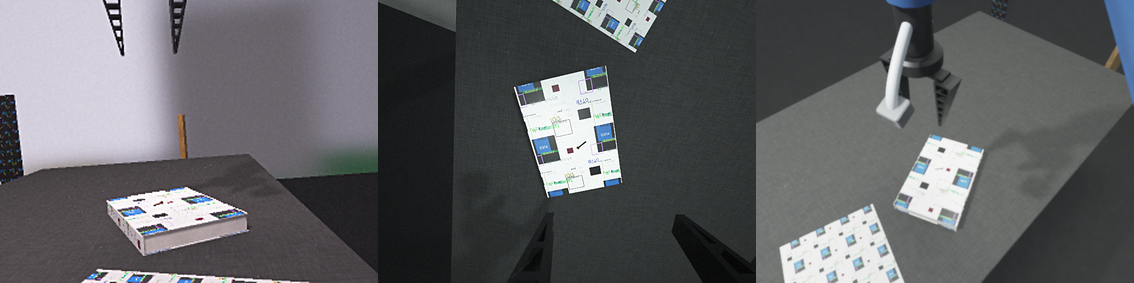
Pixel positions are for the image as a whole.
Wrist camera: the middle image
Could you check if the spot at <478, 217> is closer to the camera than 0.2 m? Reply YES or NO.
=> NO.
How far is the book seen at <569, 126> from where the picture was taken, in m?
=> Approx. 0.328 m.
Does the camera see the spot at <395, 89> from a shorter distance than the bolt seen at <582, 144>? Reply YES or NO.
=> NO.
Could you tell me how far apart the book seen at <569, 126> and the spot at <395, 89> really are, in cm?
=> Approx. 138.7 cm.
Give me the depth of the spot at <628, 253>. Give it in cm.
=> Approx. 47.1 cm.
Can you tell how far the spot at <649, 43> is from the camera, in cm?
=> Approx. 30.8 cm.
